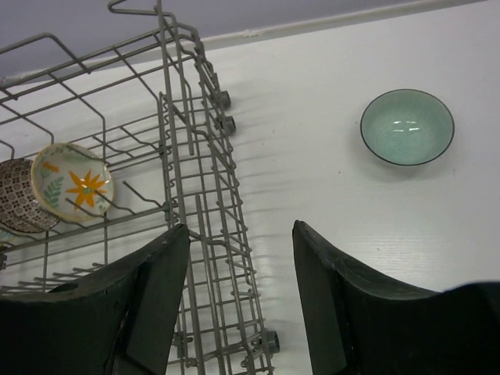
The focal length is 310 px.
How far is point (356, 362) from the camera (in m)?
0.069
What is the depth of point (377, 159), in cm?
44.7
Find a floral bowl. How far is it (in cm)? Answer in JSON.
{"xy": [72, 183], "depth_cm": 47.6}
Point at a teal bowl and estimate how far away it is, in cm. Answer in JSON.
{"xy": [407, 124], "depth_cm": 42.9}
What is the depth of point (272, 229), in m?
0.449
